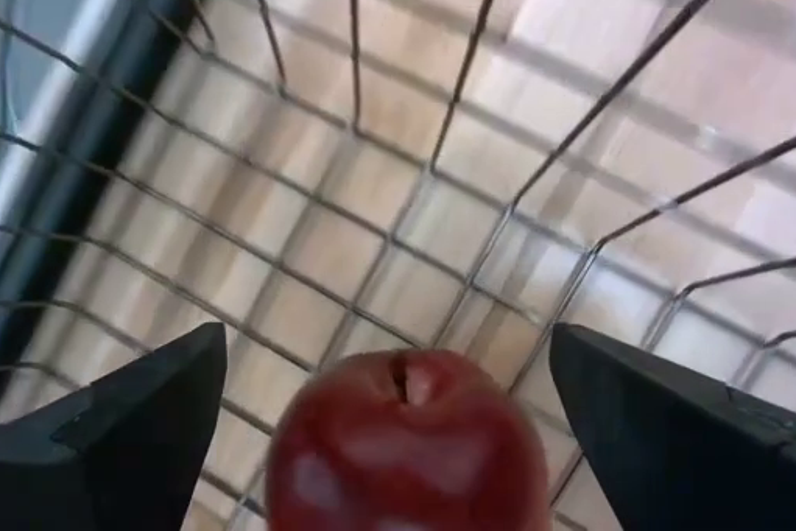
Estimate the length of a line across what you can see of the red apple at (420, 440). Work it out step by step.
Actual span: about 6.1 cm
Endpoints: (273, 440), (538, 440)
Span in pixels = 538 - 273 = 265 px
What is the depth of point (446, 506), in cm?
9.7
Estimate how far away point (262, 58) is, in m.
0.175
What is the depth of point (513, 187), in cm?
16.2
